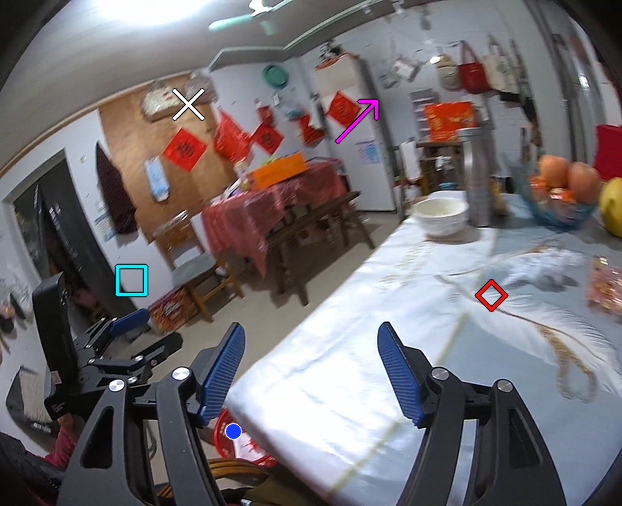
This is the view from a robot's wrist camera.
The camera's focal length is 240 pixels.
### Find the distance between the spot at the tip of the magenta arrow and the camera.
1.98 m

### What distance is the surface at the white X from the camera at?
1.62 m

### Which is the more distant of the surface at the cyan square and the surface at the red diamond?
the surface at the cyan square

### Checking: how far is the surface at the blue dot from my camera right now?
0.54 m

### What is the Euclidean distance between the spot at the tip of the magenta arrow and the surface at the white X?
1.84 m

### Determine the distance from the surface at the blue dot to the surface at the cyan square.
1.72 m

